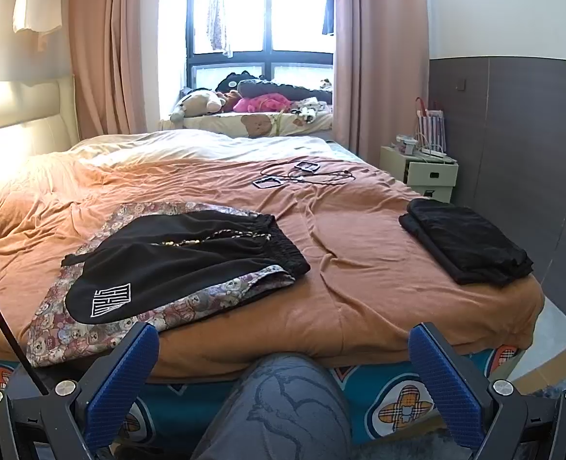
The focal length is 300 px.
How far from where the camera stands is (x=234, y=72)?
7.498 feet

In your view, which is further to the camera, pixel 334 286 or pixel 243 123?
pixel 243 123

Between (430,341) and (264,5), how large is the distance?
8.753 feet

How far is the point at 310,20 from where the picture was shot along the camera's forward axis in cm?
215.1

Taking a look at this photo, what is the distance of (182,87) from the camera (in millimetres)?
2144

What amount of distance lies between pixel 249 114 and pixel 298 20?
43.81 inches

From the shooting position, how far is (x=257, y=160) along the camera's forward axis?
1.179m

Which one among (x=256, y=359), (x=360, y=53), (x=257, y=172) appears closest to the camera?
(x=256, y=359)

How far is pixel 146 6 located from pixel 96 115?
2.423 ft

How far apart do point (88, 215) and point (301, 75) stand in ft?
6.959

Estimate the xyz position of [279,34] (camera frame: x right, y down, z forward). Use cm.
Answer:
(-3.2, -159.3, 217.1)

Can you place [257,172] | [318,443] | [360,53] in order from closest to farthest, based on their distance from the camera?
1. [318,443]
2. [257,172]
3. [360,53]

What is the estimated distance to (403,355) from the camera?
0.380 metres

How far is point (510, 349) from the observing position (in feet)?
1.413

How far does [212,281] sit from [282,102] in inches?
67.44

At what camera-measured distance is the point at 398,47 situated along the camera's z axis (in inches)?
66.39

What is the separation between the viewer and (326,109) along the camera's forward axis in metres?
1.865

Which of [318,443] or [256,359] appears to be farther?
[256,359]

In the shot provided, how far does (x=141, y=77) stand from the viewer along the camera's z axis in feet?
5.022

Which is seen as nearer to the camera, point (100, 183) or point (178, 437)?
point (178, 437)

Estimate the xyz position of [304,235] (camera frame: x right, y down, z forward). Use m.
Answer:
(0.043, 0.010, 0.623)

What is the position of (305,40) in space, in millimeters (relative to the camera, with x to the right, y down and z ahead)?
(184, -1580, 2238)

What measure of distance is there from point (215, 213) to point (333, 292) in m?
0.345
